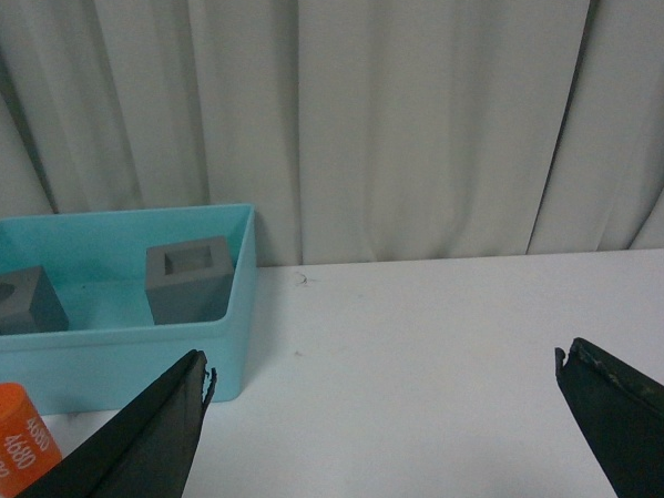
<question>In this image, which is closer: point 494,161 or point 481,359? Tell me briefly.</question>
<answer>Pretty sure it's point 481,359.</answer>
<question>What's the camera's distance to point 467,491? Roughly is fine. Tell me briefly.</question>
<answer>Around 338 millimeters.</answer>
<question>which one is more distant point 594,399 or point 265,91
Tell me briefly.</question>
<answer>It would be point 265,91.</answer>
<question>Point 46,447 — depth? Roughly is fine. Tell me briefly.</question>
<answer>337 millimeters.</answer>
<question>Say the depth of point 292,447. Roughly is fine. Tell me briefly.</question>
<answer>Somewhere near 373 millimeters.</answer>
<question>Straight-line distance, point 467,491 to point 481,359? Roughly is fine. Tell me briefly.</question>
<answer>Roughly 151 millimeters in a straight line.</answer>
